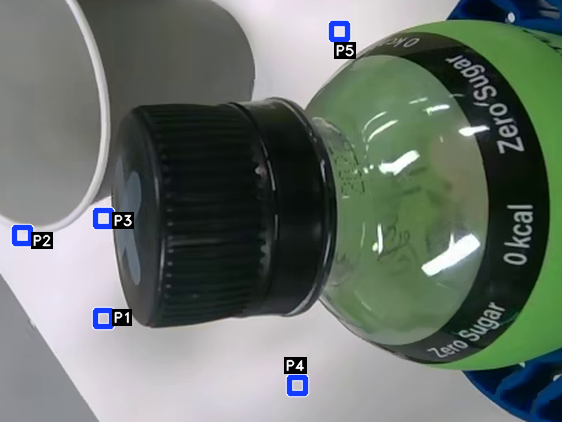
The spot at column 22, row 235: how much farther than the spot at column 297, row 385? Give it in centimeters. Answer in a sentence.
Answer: With the spot at column 297, row 385 set to zero depth, the spot at column 22, row 235 sits at 17.4 cm.
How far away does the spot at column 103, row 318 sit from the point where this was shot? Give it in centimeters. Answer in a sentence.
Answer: Measured from the camera, the spot at column 103, row 318 is 73.8 cm away.
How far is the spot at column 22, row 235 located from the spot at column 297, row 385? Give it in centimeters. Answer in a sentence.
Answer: The direct distance between the spot at column 22, row 235 and the spot at column 297, row 385 works out to 49.5 cm.
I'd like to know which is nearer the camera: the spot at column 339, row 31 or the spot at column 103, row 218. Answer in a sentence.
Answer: Of the spot at column 339, row 31 and the spot at column 103, row 218, the camera is closer to the spot at column 339, row 31.
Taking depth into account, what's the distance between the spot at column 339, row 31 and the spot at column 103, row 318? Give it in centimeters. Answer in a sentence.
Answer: In the real scene, the spot at column 339, row 31 and the spot at column 103, row 318 are separated by 54.7 cm, point to point.
